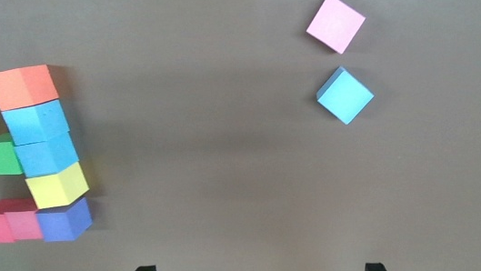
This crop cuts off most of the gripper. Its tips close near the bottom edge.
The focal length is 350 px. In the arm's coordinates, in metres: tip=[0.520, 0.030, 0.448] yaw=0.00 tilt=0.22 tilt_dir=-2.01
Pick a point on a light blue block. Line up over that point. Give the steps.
Light blue block: pixel (342, 95)
Spot straight below the gripper: (300, 95)
Error right in the image: about 0.064 m
Error up in the image: about 0.012 m
Image right, in the arm's axes = (cos(yaw), sin(yaw)) = (cos(0.00), sin(0.00)) = (1.000, 0.000)
Image up, in the arm's axes = (-sin(yaw), cos(yaw)) = (0.000, 1.000)
Move = error right * image right + error up * image up = 0.064 * (1.000, 0.000) + 0.012 * (0.000, 1.000) = (0.064, 0.012) m
Target = tip + move = (0.520, 0.030) + (0.064, 0.012) = (0.584, 0.042) m
Distance to move = sqrt(0.064^2 + 0.012^2) = 0.065 m
Lined up before the move (within 0.02 m)? 0.065 >= 0.02, so no
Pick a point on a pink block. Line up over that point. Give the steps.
Pink block: pixel (335, 23)
Spot straight below the gripper: (300, 95)
Error right in the image: about 0.052 m
Error up in the image: about 0.114 m
Image right, in the arm's axes = (cos(yaw), sin(yaw)) = (cos(0.00), sin(0.00)) = (1.000, 0.000)
Image up, in the arm's axes = (-sin(yaw), cos(yaw)) = (0.000, 1.000)
Move = error right * image right + error up * image up = 0.052 * (1.000, 0.000) + 0.114 * (0.000, 1.000) = (0.052, 0.114) m
Target = tip + move = (0.520, 0.030) + (0.052, 0.114) = (0.572, 0.144) m
Distance to move = sqrt(0.052^2 + 0.114^2) = 0.125 m
Lined up before the move (within 0.02 m)? 0.125 >= 0.02, so no
